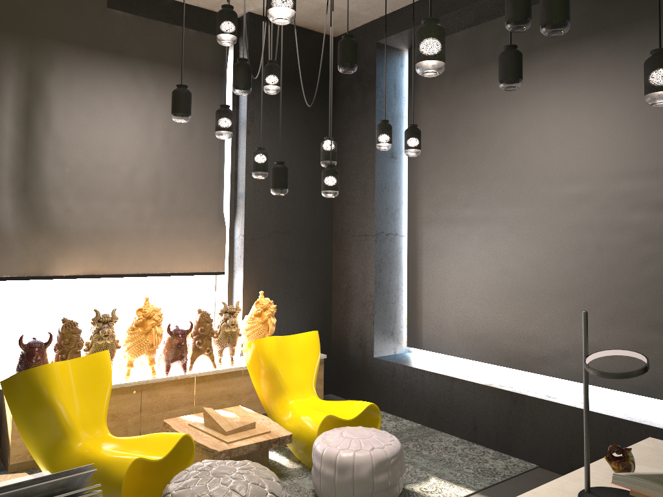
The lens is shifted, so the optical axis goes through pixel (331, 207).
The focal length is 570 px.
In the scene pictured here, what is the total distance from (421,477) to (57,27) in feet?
15.0

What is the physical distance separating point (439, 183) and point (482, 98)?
919mm

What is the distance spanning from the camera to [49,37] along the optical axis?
4775 mm

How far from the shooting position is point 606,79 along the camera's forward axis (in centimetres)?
440

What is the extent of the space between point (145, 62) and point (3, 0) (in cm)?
119

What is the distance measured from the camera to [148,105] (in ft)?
17.4

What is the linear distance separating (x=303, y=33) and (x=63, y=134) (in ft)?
8.79

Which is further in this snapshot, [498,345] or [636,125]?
[498,345]

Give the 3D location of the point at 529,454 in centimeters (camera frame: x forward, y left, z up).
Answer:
(429, -148, -186)

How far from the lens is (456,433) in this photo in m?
4.83

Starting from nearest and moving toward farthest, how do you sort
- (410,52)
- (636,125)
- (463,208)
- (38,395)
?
(38,395)
(636,125)
(463,208)
(410,52)

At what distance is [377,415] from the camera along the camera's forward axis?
4377 mm

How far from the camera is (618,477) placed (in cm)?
169

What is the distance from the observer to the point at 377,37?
231 inches

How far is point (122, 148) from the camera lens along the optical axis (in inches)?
202

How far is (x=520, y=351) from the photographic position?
4.87m

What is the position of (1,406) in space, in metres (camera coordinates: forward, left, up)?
(4.47, 2.58, -1.56)

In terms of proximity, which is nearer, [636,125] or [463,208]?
[636,125]

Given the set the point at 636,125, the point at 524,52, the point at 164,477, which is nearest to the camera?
the point at 164,477

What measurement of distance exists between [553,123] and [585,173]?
20.1 inches

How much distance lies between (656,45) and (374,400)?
3925mm

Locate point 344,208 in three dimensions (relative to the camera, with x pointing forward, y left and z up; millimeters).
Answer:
(6154, -143, -11)

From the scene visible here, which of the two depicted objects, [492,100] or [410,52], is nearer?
[492,100]
